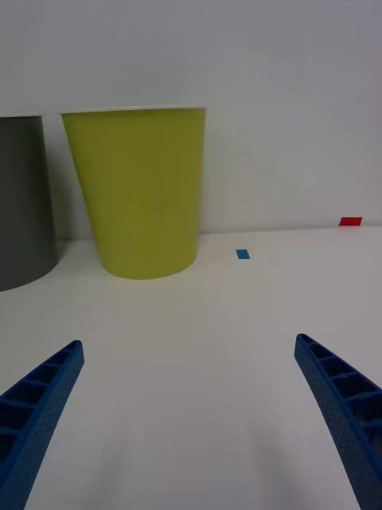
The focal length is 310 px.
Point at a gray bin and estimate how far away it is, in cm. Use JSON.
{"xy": [27, 229], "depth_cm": 43.5}
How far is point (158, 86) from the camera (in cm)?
50.9
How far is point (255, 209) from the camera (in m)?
0.62
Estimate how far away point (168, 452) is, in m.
0.23
